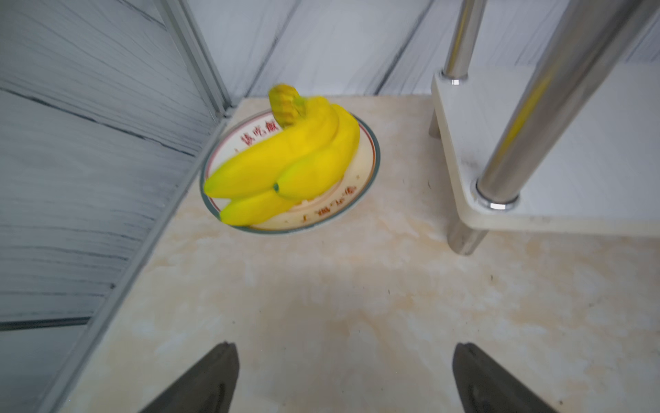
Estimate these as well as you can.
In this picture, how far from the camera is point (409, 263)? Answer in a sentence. The camera is 20.3cm from point (409, 263).
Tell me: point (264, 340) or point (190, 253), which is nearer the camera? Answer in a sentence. That would be point (264, 340).
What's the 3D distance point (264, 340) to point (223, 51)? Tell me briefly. About 39.6cm.
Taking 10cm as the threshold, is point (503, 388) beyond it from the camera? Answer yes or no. no
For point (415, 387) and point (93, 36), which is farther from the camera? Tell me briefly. Point (93, 36), by depth.
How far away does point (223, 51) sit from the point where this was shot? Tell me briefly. Roughly 35.8cm.
